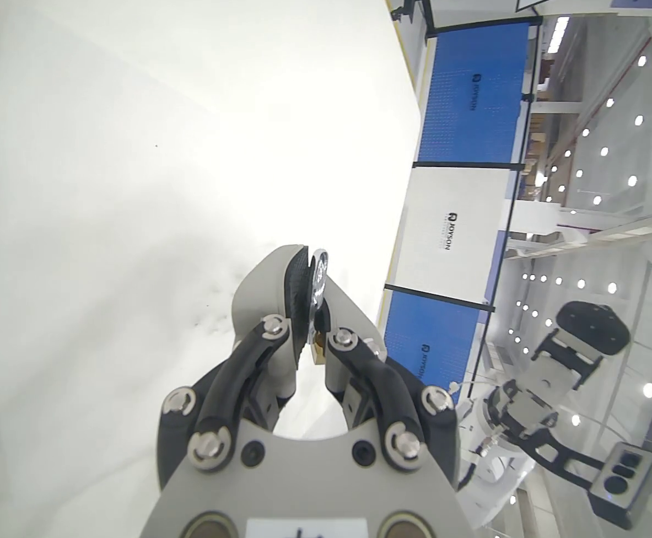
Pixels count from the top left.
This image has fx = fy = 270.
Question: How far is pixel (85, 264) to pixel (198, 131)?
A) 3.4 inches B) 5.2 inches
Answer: A) 3.4 inches

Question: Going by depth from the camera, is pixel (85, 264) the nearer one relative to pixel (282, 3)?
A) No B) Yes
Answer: B) Yes

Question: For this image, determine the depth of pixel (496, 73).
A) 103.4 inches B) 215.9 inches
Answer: A) 103.4 inches

